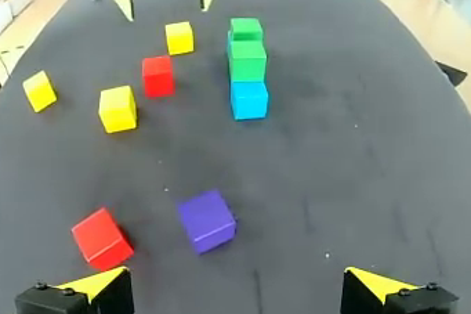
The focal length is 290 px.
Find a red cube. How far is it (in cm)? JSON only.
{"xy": [102, 242], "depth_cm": 17.1}
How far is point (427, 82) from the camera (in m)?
0.352
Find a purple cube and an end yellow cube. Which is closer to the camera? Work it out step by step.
Purple cube: at (206, 217), depth ≈ 18.8 cm
End yellow cube: at (37, 86), depth ≈ 25.5 cm
Comparison: 18.8 < 25.5
Closer: purple cube
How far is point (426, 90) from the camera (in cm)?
33.9
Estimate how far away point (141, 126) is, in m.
0.266
